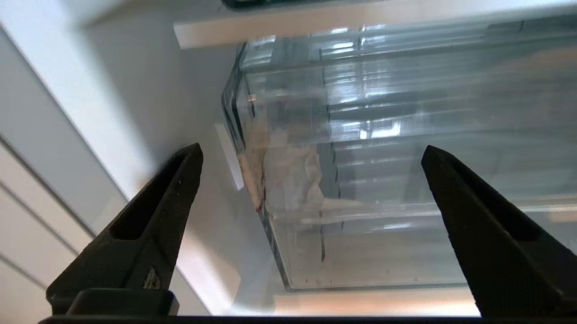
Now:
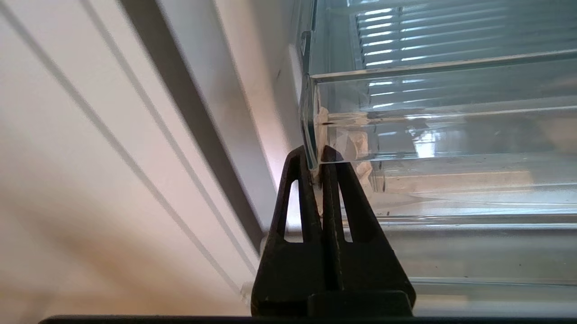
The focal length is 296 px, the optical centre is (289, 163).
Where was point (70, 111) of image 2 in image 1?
out of view
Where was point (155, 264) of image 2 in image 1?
out of view
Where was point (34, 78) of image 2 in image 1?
out of view
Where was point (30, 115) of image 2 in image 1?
out of view
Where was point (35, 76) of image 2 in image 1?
out of view
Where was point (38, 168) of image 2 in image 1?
out of view
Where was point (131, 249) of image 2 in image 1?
out of view
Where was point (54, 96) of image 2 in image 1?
out of view
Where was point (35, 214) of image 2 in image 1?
out of view
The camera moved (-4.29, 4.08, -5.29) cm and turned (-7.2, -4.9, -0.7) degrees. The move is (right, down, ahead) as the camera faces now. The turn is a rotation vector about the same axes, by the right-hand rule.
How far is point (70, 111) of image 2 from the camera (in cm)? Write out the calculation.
Match in image 1: out of view, so can't triangulate
Depth by eye: about 25.2 cm
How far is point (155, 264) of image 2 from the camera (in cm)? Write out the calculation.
Match in image 1: out of view, so can't triangulate
Depth by eye: about 49.1 cm
